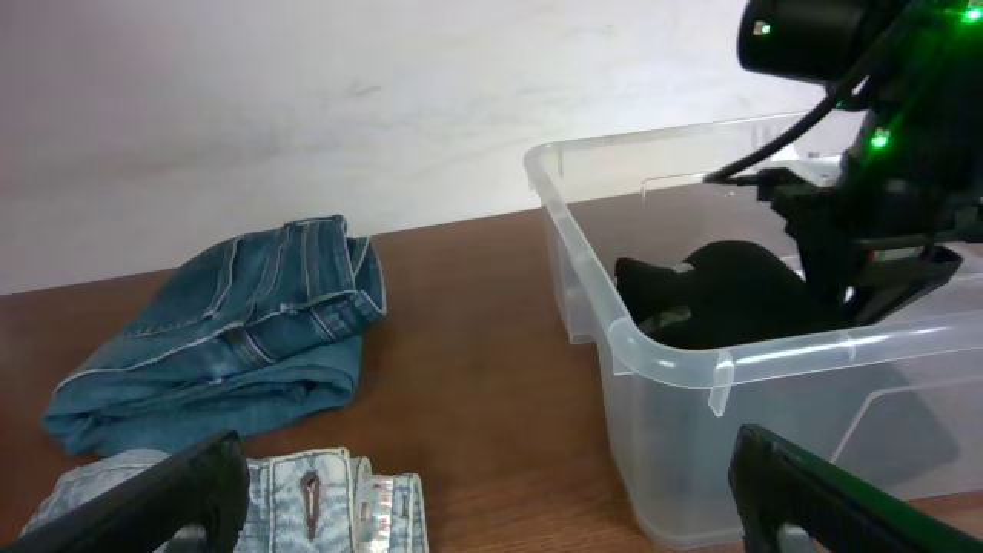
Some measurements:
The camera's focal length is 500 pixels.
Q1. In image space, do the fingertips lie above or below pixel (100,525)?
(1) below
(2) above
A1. (2) above

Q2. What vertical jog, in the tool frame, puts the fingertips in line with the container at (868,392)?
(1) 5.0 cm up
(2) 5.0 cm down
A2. (2) 5.0 cm down

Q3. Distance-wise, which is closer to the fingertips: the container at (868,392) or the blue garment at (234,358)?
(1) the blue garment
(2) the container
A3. (2) the container

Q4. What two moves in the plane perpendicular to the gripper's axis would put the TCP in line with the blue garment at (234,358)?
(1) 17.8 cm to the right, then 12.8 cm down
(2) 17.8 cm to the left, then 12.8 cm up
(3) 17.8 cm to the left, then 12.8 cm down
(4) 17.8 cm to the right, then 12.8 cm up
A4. (3) 17.8 cm to the left, then 12.8 cm down

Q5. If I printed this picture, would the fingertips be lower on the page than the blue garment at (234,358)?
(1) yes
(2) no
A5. (1) yes

